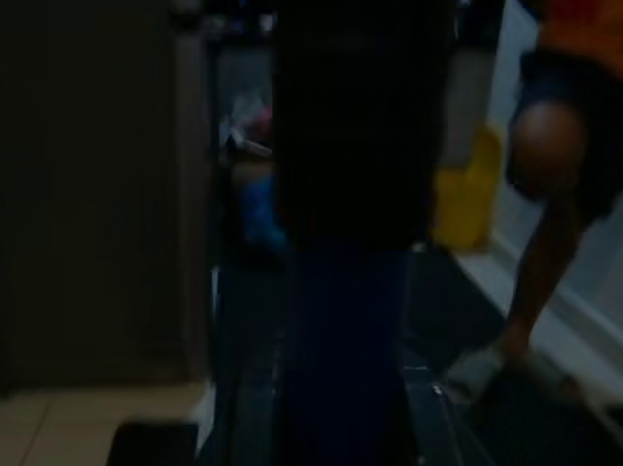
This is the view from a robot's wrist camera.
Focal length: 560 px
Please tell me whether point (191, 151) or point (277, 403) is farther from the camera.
point (191, 151)

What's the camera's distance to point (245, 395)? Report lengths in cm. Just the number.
8

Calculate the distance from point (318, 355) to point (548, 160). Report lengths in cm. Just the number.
111

